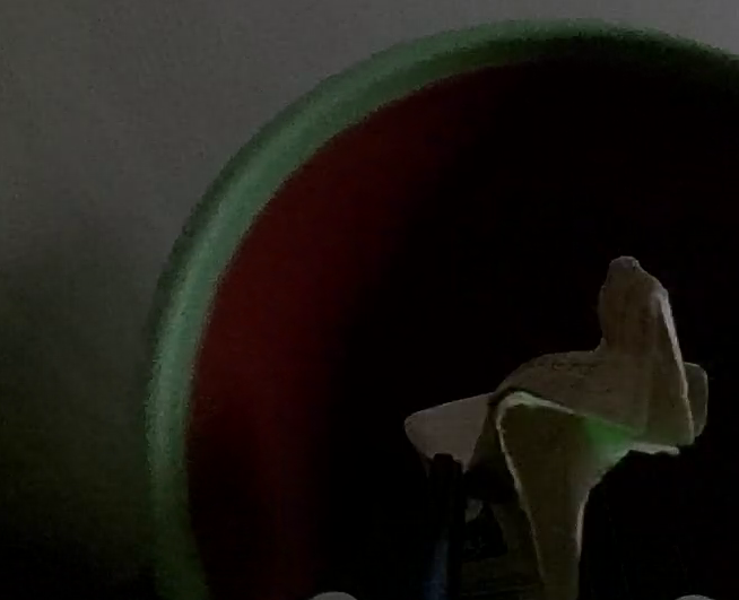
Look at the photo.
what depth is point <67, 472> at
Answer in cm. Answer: 39.8 cm.
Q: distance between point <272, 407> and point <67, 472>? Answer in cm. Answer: 27.7 cm.
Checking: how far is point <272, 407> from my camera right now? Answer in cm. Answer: 19.0 cm.
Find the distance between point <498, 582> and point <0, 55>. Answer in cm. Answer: 22.2 cm.
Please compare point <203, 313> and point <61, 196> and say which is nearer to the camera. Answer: Point <203, 313>.
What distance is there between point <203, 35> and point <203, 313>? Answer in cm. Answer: 13.0 cm.
